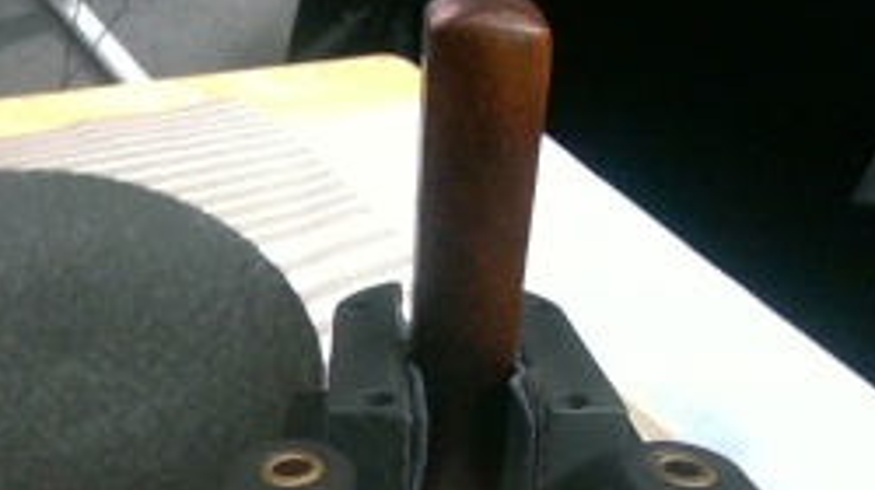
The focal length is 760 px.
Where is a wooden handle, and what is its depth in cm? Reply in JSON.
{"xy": [488, 36], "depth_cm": 7.3}
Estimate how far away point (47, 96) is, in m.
0.483
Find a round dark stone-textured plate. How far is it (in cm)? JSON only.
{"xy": [29, 344], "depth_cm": 30.8}
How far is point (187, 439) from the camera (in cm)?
30.0
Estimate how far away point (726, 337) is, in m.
0.515
